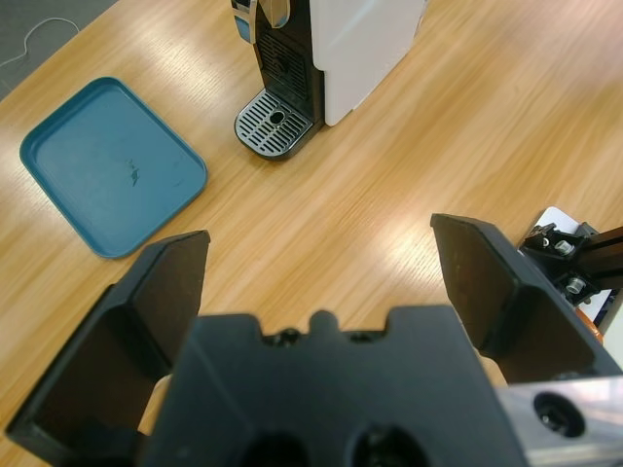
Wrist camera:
> Find how much deeper the tray located at [108, 165] is than the spot at [307, 68] in this image. Answer in cm. A rough figure will do. Number only.
9
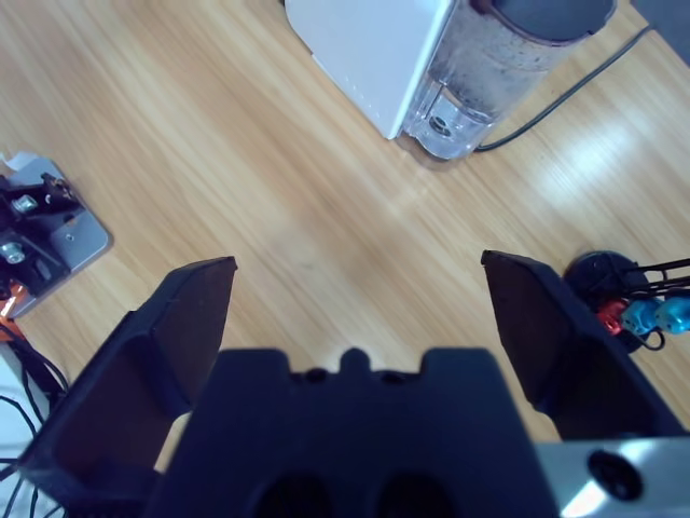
> Find how much deeper the spot at [150, 65] is than the spot at [613, 405] in this image. Answer in cm. A rough figure will do. Number only.
26
